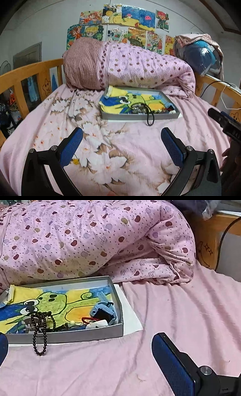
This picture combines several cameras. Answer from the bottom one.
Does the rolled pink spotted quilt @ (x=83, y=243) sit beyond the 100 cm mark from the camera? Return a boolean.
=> false
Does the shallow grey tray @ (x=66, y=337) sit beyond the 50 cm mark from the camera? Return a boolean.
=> false
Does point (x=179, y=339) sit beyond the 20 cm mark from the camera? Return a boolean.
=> true
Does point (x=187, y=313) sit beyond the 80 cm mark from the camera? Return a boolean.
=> false
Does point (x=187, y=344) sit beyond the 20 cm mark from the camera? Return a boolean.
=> true
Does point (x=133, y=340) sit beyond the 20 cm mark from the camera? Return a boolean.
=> true
